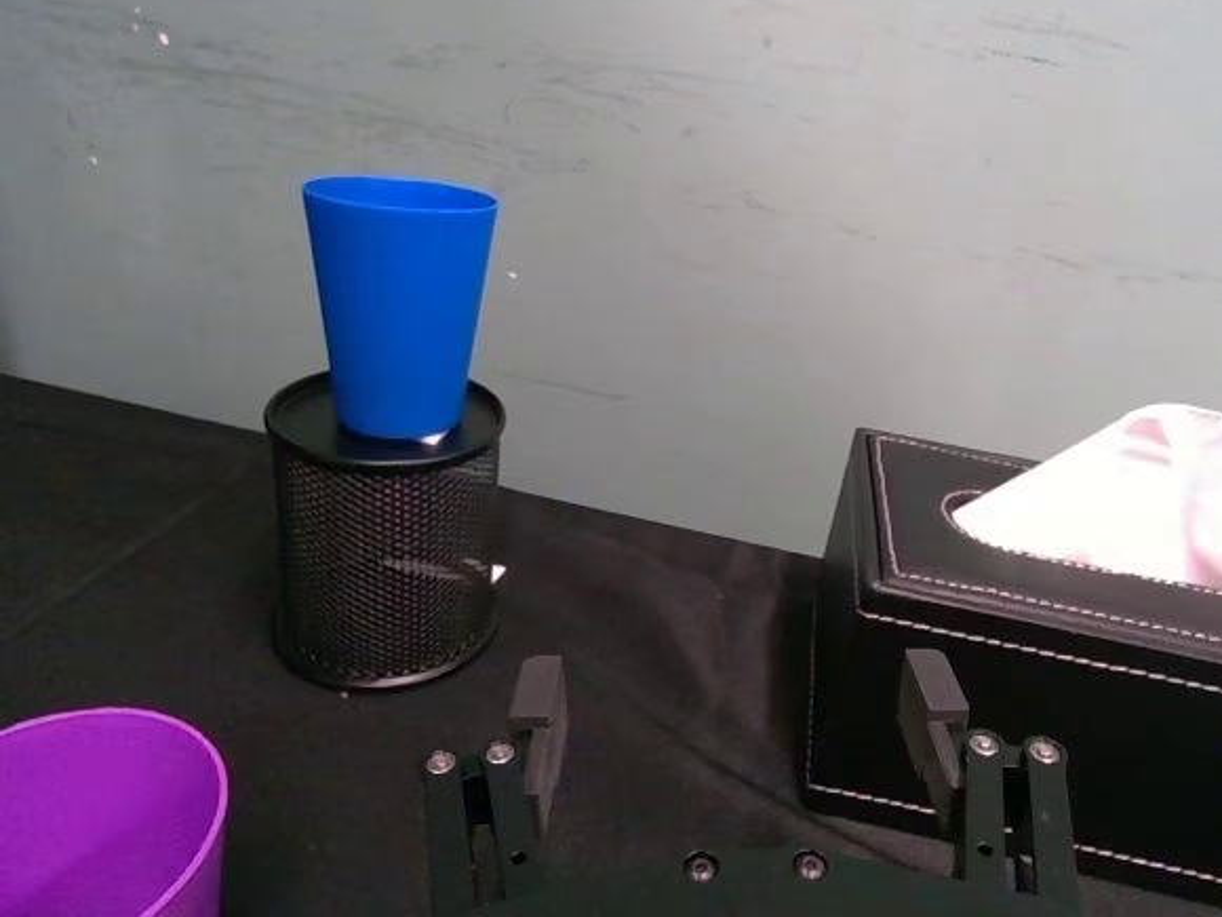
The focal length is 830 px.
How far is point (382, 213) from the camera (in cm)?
25.0
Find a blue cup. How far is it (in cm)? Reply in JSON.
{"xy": [401, 243], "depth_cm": 25.5}
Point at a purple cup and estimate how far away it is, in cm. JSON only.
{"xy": [114, 795], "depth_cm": 19.1}
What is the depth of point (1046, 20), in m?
0.552
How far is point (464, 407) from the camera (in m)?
0.318
